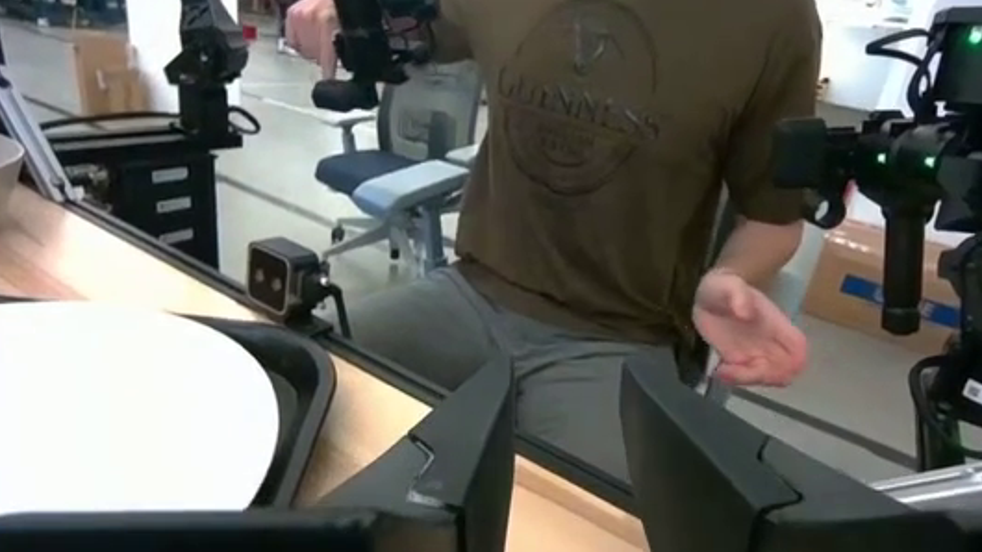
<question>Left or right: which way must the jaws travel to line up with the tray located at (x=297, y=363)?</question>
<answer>left</answer>
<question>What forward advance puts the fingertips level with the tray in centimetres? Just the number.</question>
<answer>22.8</answer>
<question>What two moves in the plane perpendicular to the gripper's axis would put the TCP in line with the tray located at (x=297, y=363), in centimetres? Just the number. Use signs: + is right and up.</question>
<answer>(-14.3, -11.7)</answer>
